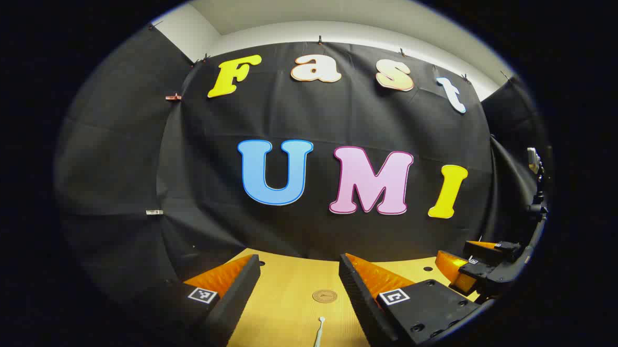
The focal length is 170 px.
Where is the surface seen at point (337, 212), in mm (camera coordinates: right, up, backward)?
(122, -186, -677)

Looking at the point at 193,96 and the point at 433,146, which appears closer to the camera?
the point at 433,146

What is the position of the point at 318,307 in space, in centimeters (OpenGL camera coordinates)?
(3.8, -48.7, -37.0)

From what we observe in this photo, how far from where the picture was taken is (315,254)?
2.356 feet

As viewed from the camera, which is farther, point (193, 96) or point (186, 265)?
point (193, 96)

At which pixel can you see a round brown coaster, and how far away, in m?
(324,296), 0.441 m

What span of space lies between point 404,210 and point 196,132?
3.580 feet

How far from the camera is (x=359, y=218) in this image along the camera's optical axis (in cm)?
67.9

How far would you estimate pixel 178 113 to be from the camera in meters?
0.691

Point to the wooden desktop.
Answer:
(291, 308)

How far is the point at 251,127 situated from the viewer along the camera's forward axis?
2.288ft

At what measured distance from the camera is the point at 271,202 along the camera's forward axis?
677 mm

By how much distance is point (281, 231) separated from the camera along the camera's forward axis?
0.713 meters

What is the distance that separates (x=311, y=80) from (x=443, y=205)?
38.14 inches

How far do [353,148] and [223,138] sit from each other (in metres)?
0.585

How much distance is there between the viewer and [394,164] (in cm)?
65.1

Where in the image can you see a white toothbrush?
[318, 334]

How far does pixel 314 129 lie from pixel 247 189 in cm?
41.1

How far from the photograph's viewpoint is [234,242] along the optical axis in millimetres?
707
